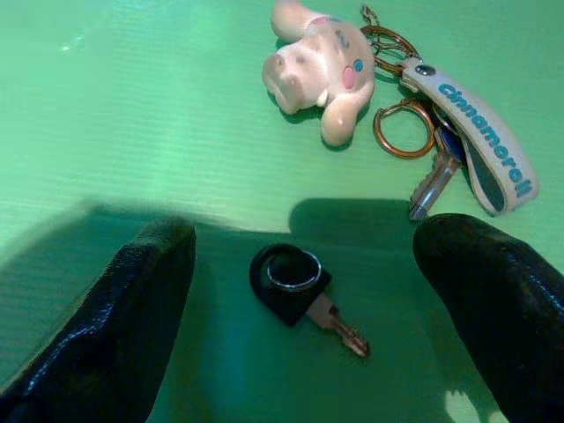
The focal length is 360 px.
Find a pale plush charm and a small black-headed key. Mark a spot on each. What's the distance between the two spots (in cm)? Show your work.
Pale plush charm: pixel (313, 62), depth ≈ 11.5 cm
Small black-headed key: pixel (291, 278), depth ≈ 10.5 cm
Difference across the image ≈ 6.8 cm
Depth difference = 11.5 - 10.5 = 1.0 cm
Straight-line distance = √(difference across the image² + depth difference²) = √(6.8² + 1.0²) = 6.9 cm
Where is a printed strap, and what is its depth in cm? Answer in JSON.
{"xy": [480, 142], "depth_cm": 11.2}
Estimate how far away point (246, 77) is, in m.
0.14
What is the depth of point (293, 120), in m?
0.13
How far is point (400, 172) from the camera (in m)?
0.13
